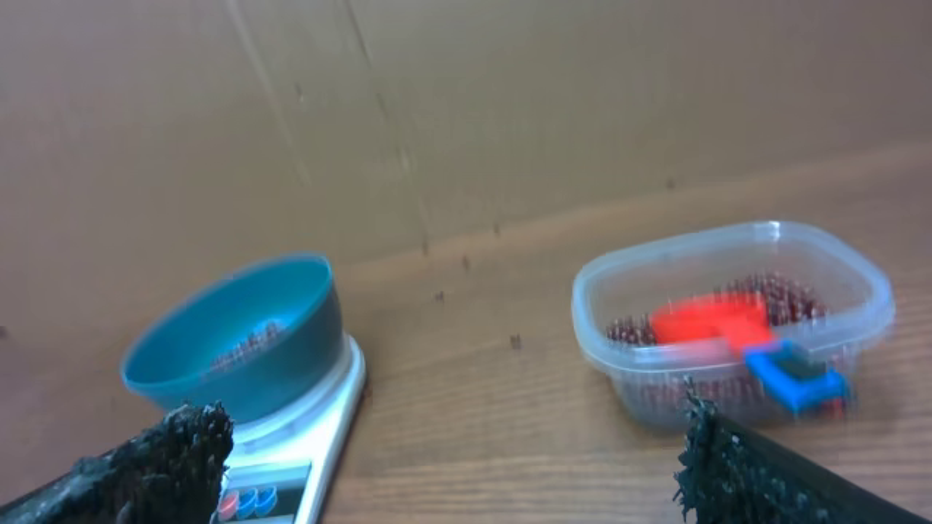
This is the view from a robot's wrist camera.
Prompt: Horizontal alignment with the blue bowl at (280, 291) requires moving which way, left or right?
Response: Left

Prompt: Horizontal alignment with the white scale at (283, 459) requires moving which way, left or right?
Response: Left

Prompt: Work out whether, in its camera frame, the gripper shifts up or down to point straight at the white scale.
Response: Down

Prompt: Depth to the blue bowl at (280, 291), please. Roughly is fine. Don't use digits.
Response: Forty-five centimetres

